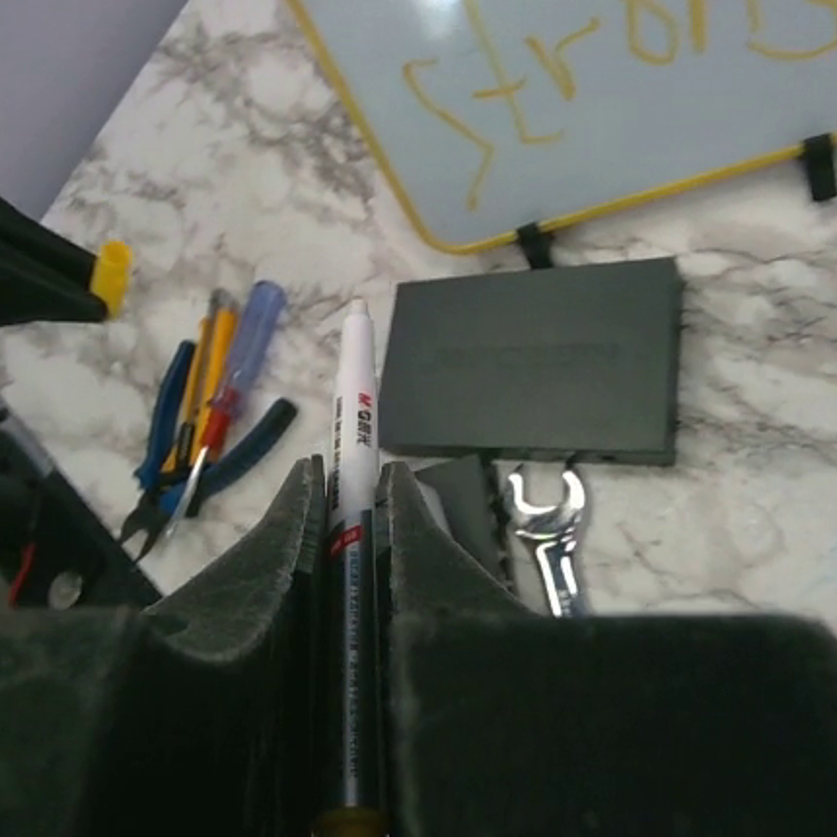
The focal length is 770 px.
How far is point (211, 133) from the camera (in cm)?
64.0
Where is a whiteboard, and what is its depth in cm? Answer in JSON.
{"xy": [547, 63], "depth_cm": 35.5}
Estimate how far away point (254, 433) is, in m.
0.477
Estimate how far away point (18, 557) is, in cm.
55.6
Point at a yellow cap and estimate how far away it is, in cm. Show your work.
Location: (109, 277)
Edges: (104, 300), (119, 242)
Size in the image = sqrt((119 - 104)^2 + (300 - 242)^2) = 60 px
True size ≈ 2.2 cm
Depth = focal length * true size / size in the image = 770 * 2.2 / 60 = 28.2 cm
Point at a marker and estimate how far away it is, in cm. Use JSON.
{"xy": [353, 779], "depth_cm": 8.8}
